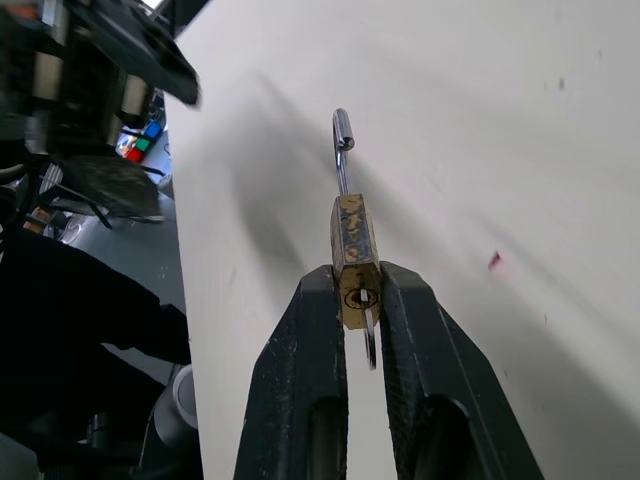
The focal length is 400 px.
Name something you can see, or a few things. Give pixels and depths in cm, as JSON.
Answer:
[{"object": "padlock", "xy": [352, 245], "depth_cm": 9.4}]

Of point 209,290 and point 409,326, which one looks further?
point 209,290

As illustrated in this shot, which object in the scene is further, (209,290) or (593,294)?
(209,290)

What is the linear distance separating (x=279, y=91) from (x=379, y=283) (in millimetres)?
282

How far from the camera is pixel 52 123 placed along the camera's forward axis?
164mm

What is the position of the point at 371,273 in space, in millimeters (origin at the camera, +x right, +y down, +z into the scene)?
(14, 7, 90)

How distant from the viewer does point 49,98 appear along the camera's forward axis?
15.8 cm

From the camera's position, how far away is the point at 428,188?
0.607 ft

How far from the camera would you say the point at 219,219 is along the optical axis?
29.2 cm

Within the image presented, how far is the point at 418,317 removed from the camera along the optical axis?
0.230 feet

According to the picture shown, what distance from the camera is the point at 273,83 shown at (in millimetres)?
347

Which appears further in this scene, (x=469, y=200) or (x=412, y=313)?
(x=469, y=200)

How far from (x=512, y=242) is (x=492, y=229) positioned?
1.0 centimetres

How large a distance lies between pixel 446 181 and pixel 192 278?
18.4 cm

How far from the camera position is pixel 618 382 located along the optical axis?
0.357 ft

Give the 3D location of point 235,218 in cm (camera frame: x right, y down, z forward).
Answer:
(-5.5, -1.7, 27.9)

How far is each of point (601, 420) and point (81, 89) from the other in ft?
0.735

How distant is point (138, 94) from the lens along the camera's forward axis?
0.572 ft
